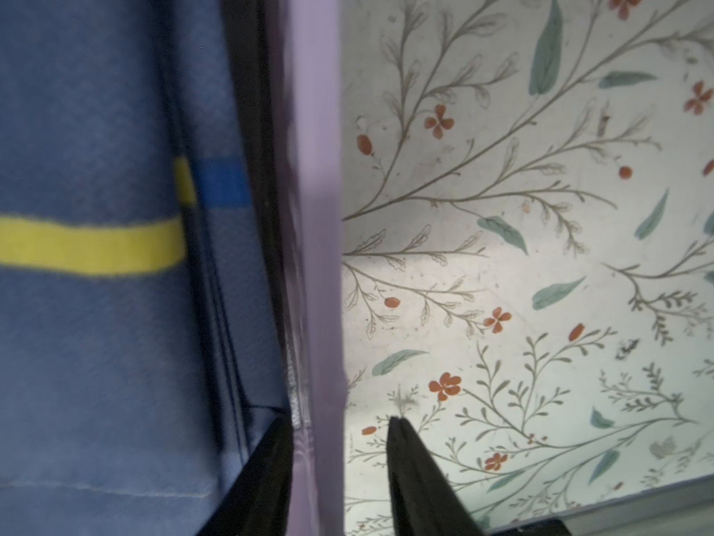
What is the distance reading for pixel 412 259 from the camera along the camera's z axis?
14.7cm

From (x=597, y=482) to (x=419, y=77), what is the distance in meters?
0.297

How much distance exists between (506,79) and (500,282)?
0.089 meters

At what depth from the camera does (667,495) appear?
0.264m

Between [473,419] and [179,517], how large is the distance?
163mm

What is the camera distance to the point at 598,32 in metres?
0.130

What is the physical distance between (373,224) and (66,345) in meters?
0.108

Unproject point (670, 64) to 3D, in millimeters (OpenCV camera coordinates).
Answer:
(142, -86, 140)

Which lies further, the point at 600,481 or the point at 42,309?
the point at 600,481

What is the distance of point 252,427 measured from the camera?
9.5 centimetres

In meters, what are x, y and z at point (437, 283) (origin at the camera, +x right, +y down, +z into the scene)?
(0.041, 0.007, 0.155)

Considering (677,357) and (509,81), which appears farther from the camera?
(677,357)

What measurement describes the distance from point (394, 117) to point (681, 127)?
145 mm

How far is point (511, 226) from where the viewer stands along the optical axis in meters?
0.152

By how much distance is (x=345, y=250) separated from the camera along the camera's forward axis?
139 millimetres

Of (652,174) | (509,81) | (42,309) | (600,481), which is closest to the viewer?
(42,309)

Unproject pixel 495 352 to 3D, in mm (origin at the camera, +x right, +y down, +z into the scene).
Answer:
(79, 45, 177)

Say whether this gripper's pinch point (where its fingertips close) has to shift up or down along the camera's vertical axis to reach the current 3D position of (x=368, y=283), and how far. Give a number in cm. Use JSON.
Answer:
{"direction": "up", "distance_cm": 4.2}

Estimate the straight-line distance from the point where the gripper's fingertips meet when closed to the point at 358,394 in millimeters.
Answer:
75

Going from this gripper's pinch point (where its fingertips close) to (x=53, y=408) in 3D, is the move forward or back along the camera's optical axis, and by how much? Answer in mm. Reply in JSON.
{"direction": "back", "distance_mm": 26}

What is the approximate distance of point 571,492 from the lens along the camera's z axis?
23.7 centimetres

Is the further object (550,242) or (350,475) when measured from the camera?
(350,475)

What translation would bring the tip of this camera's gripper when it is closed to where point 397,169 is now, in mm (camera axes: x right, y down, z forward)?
(21, -89, 36)

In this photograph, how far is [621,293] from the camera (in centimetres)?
18.1

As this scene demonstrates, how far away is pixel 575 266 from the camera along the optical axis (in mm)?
168

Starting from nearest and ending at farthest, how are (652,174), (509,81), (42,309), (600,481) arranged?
(42,309) → (509,81) → (652,174) → (600,481)

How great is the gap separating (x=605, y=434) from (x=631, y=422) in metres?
0.020
